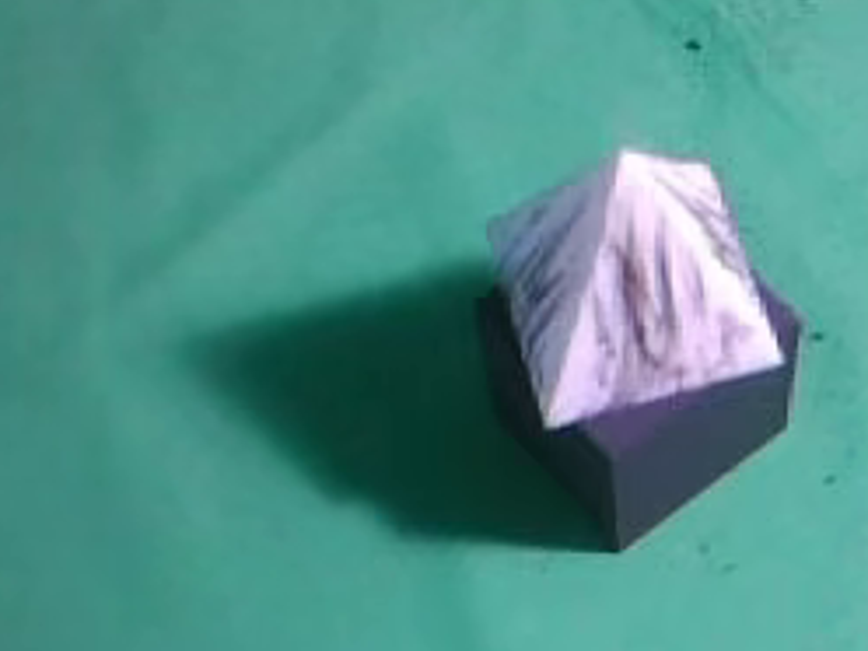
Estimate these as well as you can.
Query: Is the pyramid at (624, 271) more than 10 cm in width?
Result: nope
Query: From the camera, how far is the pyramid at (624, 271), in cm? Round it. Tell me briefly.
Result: In this image, the depth of the pyramid at (624, 271) is roughly 41 cm.
